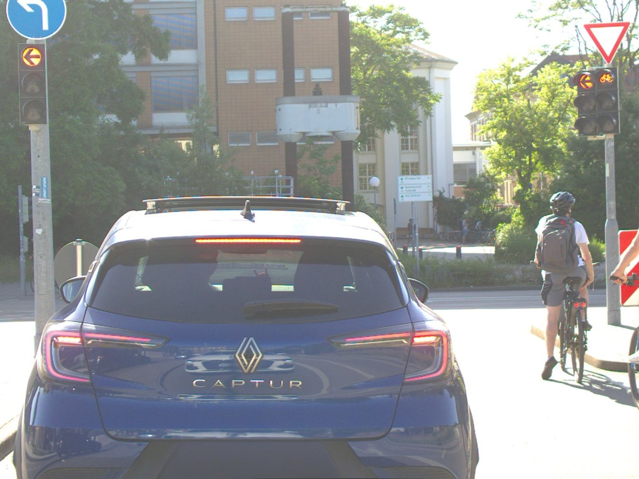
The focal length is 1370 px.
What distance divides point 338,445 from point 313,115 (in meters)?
53.4

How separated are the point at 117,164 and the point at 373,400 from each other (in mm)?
57101

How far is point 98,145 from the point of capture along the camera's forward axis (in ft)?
173

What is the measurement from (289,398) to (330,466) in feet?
0.93

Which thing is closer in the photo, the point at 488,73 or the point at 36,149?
the point at 36,149

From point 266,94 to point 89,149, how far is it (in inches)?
1104

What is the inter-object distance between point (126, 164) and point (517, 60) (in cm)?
2816

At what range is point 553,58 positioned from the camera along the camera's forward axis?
70.2 m

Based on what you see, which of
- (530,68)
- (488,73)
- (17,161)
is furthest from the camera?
(488,73)

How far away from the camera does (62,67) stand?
62.1 m

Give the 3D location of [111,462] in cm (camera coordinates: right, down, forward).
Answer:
(-73, 78, 482)

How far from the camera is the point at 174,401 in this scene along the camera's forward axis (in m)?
4.86

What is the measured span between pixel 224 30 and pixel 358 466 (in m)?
75.8

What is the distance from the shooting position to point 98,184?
175 ft

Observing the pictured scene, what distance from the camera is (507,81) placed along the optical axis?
79457 mm

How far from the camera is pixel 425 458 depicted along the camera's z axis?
4933 mm

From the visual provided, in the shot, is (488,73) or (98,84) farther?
(488,73)

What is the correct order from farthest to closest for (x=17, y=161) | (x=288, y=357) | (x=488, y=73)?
(x=488, y=73), (x=17, y=161), (x=288, y=357)

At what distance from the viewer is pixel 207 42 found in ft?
261

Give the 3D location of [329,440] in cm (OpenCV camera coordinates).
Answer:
(4, 70, 482)

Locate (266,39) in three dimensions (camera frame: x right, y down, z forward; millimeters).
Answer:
(-3093, -11551, 79399)

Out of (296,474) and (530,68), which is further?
(530,68)

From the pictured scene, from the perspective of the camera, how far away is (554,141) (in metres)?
75.8
